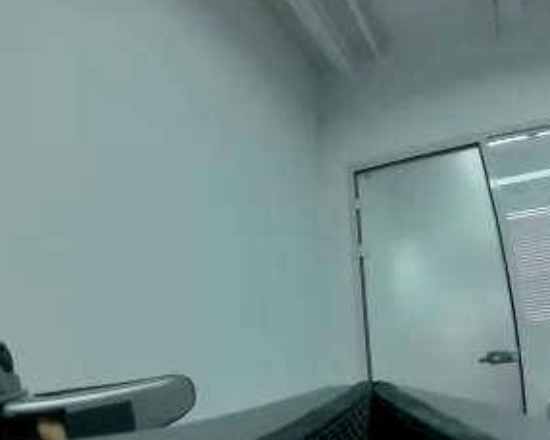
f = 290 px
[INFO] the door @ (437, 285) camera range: 1.47 metres
